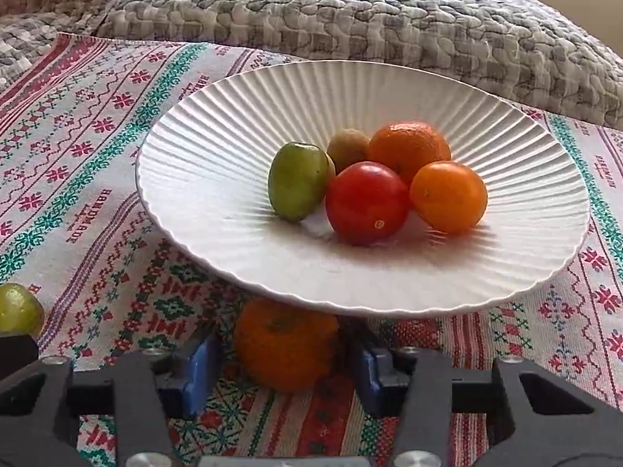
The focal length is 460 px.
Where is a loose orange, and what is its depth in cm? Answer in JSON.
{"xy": [285, 351], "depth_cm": 14.2}
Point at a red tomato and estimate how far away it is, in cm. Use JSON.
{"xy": [366, 201], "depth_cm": 18.7}
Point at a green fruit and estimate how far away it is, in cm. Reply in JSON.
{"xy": [298, 180], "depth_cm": 19.7}
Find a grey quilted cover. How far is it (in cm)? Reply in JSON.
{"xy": [378, 12], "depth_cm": 36.9}
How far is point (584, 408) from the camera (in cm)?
6.3
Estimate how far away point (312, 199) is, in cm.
19.8
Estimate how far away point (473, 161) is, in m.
0.232
